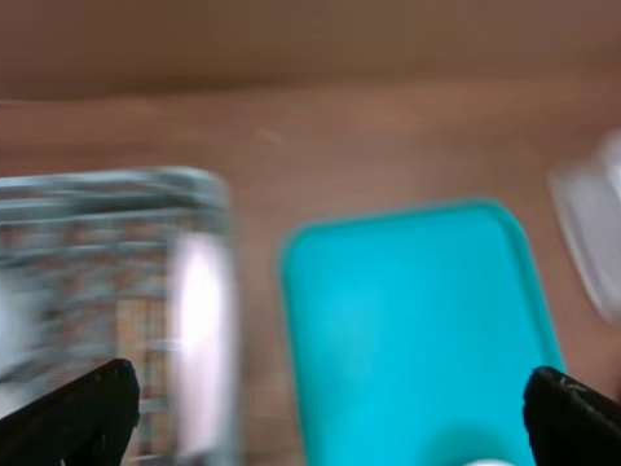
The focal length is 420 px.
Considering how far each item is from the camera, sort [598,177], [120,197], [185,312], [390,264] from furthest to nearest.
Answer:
[598,177]
[390,264]
[120,197]
[185,312]

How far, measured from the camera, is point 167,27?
0.456m

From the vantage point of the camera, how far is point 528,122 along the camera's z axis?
576 mm

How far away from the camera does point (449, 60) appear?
1.850ft

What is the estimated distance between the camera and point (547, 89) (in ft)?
1.947

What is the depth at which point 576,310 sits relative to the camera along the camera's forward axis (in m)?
0.502

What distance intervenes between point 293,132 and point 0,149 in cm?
35.5

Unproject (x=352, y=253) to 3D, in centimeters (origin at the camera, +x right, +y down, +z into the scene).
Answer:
(5.2, 2.4, 50.8)

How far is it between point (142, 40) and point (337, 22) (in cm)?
21.6

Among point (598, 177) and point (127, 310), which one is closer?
point (127, 310)

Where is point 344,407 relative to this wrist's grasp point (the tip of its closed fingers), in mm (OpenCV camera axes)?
(34, 157, 363)

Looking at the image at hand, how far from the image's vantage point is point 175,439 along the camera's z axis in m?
0.426

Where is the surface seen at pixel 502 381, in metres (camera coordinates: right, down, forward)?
(0.223, 0.172, 0.472)

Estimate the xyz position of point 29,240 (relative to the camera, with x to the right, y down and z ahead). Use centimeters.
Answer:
(-31.6, 0.8, 48.8)

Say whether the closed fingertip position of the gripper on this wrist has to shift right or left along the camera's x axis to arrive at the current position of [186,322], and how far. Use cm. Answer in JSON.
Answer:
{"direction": "left", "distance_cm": 12.3}

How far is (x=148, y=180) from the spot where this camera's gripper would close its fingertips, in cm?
38.4

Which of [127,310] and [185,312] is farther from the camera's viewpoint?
[127,310]

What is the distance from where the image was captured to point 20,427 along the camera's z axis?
65 mm

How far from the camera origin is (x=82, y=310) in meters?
0.464

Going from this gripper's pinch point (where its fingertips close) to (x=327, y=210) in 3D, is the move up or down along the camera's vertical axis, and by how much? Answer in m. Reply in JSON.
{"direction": "up", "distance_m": 0.062}

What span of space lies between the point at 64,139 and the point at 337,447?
1.599 ft

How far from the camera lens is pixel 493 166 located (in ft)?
1.817

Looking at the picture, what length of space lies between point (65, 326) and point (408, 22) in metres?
0.512

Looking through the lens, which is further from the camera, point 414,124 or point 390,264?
point 414,124

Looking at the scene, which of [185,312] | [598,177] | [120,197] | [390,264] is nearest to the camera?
[185,312]

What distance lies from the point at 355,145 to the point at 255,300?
237 millimetres

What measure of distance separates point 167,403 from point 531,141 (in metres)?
0.560
